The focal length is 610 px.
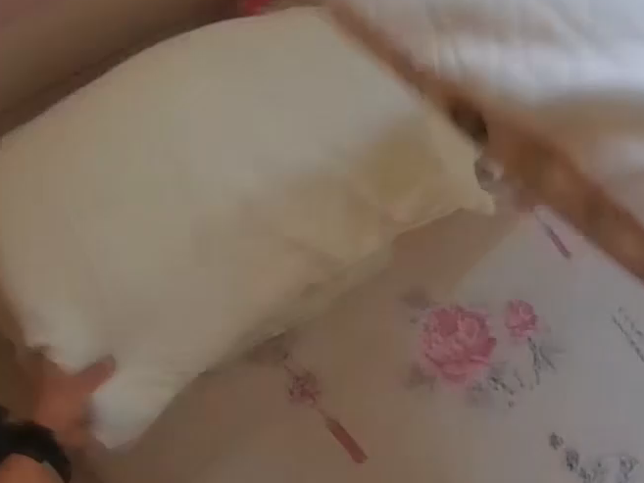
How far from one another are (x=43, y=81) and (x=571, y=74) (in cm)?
77.0

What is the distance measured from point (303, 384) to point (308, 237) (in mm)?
355

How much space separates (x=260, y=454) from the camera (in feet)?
3.111

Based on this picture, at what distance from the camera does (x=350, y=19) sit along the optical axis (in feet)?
1.049

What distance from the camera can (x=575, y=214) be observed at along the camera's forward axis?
0.906ft

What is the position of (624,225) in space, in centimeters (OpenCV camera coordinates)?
(13.9, -0.5, 25.2)

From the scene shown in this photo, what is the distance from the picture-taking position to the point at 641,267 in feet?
0.833

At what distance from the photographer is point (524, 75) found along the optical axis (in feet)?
0.869

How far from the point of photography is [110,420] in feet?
1.924

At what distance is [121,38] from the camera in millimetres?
860

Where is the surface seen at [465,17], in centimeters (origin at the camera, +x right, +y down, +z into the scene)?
(7.2, -11.0, 27.8)

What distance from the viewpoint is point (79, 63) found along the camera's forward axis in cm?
82.1

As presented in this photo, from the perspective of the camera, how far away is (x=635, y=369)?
1.156 m

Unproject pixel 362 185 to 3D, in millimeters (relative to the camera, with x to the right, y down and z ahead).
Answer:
(49, -68, 732)
